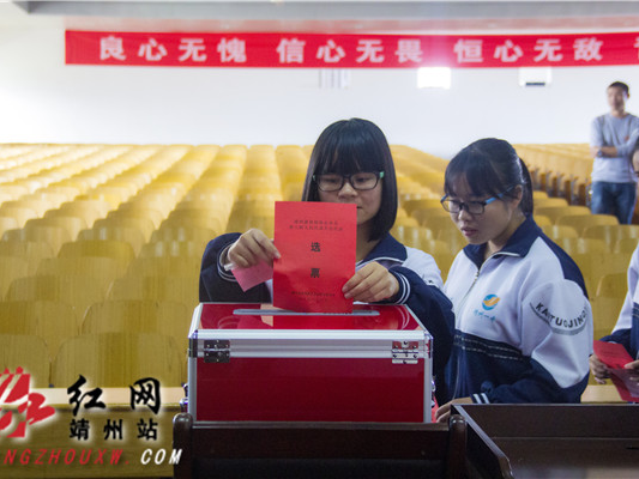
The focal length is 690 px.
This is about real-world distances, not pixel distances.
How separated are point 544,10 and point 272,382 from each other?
11.7 m

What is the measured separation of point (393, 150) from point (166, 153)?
4196 millimetres

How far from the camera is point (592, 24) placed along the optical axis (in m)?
11.9

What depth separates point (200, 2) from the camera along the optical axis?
11163 millimetres

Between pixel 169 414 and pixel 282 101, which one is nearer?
pixel 169 414

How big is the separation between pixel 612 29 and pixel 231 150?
7.00 metres

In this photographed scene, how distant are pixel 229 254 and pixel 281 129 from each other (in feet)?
44.8

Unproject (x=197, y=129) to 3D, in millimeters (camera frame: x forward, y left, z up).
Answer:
(14483, 2584, 2317)

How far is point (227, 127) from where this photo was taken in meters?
14.5

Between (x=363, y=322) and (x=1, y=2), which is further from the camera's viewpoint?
(x=1, y=2)

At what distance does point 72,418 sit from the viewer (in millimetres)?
1702

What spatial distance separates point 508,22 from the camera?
1169 centimetres

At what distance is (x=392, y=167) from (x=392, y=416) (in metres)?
0.56

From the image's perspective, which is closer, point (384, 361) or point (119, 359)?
point (384, 361)

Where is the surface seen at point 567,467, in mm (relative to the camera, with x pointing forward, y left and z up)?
(891, -320, -295)

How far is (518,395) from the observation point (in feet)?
3.97

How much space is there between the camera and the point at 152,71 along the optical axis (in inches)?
562

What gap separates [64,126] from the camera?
14.3m

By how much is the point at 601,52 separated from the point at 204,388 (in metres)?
11.3

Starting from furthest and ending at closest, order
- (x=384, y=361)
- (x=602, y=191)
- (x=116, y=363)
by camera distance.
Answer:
(x=602, y=191)
(x=116, y=363)
(x=384, y=361)

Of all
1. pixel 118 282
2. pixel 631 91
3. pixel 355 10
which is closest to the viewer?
pixel 118 282

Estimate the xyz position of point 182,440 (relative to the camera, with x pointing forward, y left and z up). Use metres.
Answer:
(0.77, 0.15, -0.23)

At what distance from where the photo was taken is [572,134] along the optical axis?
14509 mm
